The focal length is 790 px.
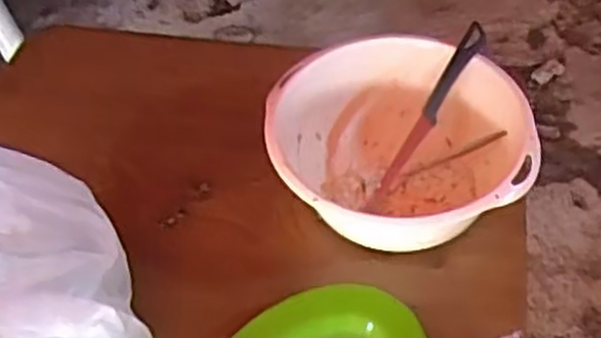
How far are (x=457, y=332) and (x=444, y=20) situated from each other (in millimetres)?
1745

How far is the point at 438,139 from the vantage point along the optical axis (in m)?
0.848

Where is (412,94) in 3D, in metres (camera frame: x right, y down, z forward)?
(0.119, -0.080, 0.840)

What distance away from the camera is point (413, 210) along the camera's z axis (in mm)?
772

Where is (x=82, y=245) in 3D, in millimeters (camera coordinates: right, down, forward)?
(-158, 56, 615)

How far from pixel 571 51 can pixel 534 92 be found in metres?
0.192

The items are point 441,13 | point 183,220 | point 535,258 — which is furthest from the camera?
point 441,13

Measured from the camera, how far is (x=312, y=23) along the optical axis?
219.6 centimetres

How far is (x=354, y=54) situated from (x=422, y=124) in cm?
10.1

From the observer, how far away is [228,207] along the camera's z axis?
0.809 metres

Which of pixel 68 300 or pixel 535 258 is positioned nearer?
pixel 68 300

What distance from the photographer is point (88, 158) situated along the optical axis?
87.6cm

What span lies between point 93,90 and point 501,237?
0.488m

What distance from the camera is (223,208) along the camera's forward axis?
808 millimetres

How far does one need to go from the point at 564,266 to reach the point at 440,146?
2.980 ft

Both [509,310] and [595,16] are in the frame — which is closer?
[509,310]

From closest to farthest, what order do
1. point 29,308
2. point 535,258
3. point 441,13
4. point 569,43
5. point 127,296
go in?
point 29,308 < point 127,296 < point 535,258 < point 569,43 < point 441,13

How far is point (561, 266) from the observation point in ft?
5.346

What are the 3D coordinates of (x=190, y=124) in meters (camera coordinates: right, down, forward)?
(-0.115, -0.047, 0.862)

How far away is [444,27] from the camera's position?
7.706 feet

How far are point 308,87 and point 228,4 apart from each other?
1590 millimetres

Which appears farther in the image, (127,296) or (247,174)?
(247,174)

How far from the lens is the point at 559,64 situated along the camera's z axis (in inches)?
81.21
